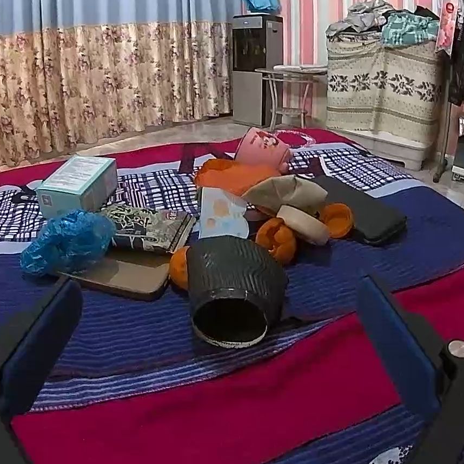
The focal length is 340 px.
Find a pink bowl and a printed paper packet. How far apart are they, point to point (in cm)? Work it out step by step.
Pink bowl: pixel (266, 153), depth: about 46.0 cm
Printed paper packet: pixel (220, 218), depth: about 36.3 cm
Difference in the image plane: about 10.3 cm
Depth difference = 46.0 - 36.3 = 9.7 cm
Distance = sqrt(difference in the image plane^2 + depth difference^2) = sqrt(10.3^2 + 9.7^2) = 14.1 cm
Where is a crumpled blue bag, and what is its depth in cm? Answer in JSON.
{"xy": [68, 242], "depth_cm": 29.0}
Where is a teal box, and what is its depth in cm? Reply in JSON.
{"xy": [77, 180], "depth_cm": 40.1}
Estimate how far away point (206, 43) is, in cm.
285.7
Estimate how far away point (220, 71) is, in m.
3.055
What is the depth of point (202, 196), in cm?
37.5
